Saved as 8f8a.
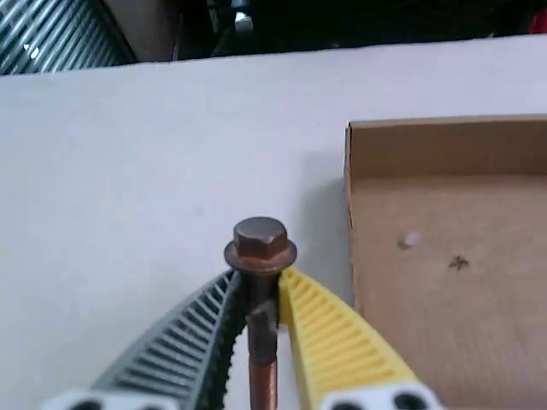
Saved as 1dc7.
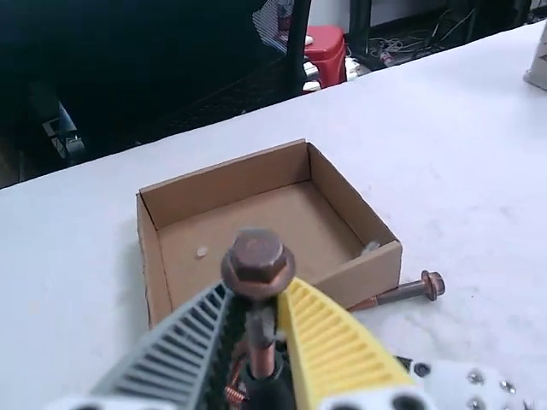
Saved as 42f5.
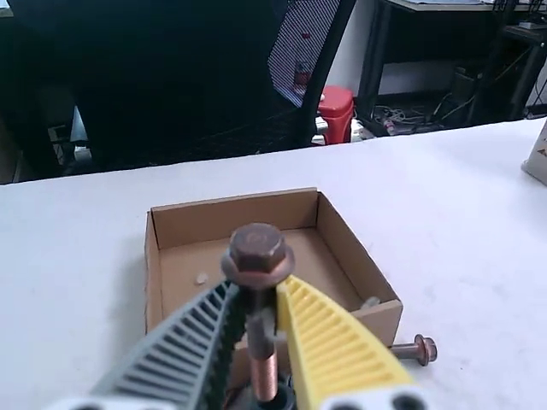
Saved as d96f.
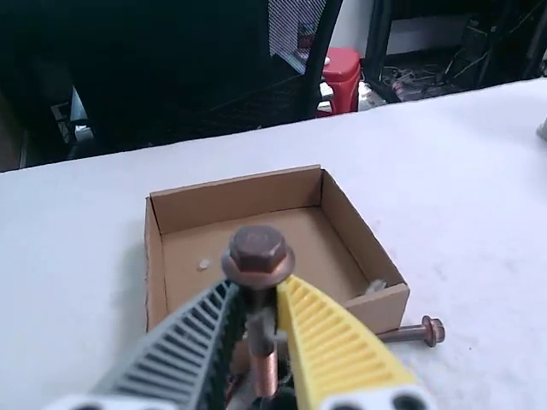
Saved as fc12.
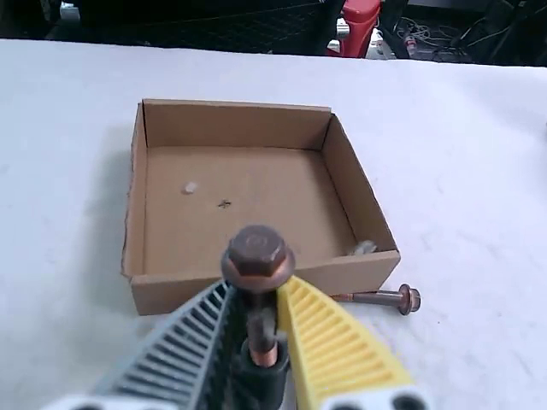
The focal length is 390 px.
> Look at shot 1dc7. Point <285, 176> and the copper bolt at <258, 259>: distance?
The actual distance between point <285, 176> and the copper bolt at <258, 259> is close to 9.7 inches.
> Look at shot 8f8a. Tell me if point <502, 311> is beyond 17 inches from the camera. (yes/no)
no
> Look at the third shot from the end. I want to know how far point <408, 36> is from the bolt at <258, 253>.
Taking depth into account, point <408, 36> and the bolt at <258, 253> are 80.7 inches apart.
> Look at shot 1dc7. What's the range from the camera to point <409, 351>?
The camera is separated from point <409, 351> by 9.9 inches.
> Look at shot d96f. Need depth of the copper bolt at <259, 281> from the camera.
The camera is separated from the copper bolt at <259, 281> by 4.5 inches.
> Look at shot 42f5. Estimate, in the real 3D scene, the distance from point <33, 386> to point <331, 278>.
The Euclidean distance from point <33, 386> to point <331, 278> measures 8.8 inches.
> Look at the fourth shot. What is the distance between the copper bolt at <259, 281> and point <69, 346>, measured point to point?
Straight-line distance, the copper bolt at <259, 281> to point <69, 346>: 6.6 inches.
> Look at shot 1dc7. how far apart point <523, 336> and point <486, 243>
The real-world distance between point <523, 336> and point <486, 243> is approximately 3.3 inches.
